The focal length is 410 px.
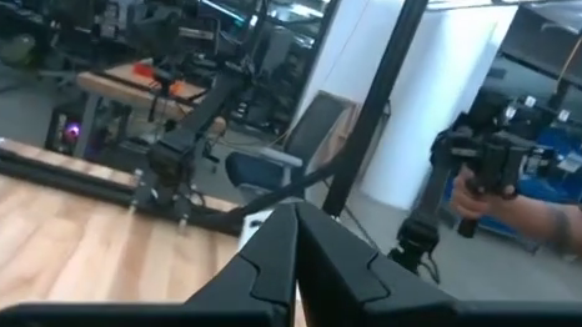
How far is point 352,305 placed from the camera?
0.202 ft

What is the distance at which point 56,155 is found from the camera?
92.4cm

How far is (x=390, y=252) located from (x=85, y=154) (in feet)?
6.089

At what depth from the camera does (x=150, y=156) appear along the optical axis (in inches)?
32.24

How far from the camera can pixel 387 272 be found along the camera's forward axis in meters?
0.069

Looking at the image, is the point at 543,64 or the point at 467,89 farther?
the point at 543,64

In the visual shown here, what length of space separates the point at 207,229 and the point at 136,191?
0.570ft

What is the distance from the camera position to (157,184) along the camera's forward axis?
2.789 ft

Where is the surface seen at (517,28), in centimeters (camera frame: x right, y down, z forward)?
(265.9, -160.2, 488.6)

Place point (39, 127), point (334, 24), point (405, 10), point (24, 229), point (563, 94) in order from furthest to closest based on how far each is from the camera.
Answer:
point (563, 94), point (334, 24), point (39, 127), point (405, 10), point (24, 229)

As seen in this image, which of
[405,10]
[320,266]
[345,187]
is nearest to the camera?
[320,266]

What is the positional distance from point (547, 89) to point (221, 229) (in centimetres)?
530.7

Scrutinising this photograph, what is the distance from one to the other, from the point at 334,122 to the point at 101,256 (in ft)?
6.743

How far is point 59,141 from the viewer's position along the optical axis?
239.4 centimetres

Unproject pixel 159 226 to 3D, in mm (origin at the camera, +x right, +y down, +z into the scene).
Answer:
(-269, 128, 808)

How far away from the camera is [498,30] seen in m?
4.480

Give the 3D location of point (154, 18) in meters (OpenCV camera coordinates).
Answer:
(-0.192, -0.204, 0.547)

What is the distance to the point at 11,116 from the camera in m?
3.188

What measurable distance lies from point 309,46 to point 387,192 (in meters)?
1.899

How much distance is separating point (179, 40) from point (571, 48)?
5.674m

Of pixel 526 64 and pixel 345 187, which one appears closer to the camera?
pixel 345 187

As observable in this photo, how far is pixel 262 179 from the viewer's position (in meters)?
2.388

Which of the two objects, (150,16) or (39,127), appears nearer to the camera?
(150,16)
